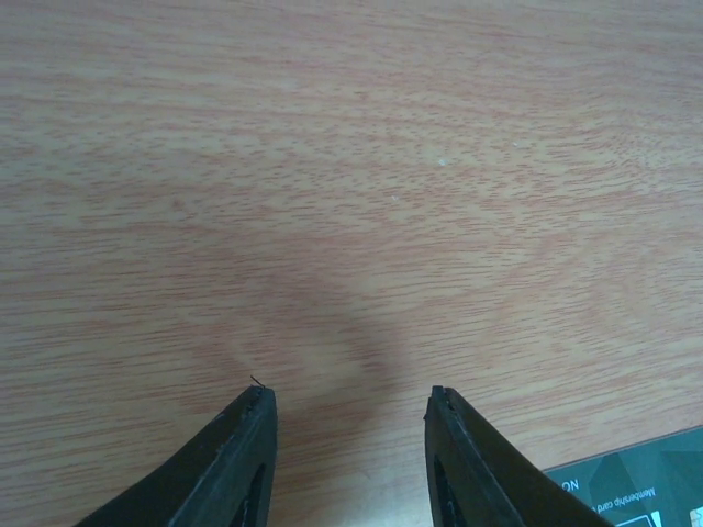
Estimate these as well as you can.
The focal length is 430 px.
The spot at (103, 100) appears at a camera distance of 97 mm.
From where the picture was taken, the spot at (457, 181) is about 122 mm away.
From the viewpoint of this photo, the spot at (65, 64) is 96 mm away.
